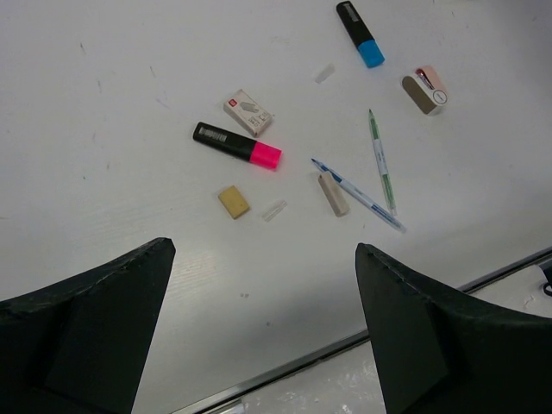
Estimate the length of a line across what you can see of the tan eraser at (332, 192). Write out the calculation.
Real size ≈ 5.5 cm
Opposite edges: (322, 173), (344, 214)
Size in the image = √((344 − 322)² + (214 − 173)²) = 47 px
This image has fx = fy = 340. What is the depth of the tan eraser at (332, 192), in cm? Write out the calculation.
Distance from the camera = focal length × real size ÷ size in the image = 340 × 5.5 ÷ 47 = 39.8 cm
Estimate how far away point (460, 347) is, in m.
0.065
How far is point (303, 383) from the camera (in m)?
0.355
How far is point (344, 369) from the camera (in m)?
0.365
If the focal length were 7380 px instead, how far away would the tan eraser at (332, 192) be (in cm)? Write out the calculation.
Distance from the camera = focal length × real size ÷ size in the image = 7380 × 5.5 ÷ 47 = 863.6 cm
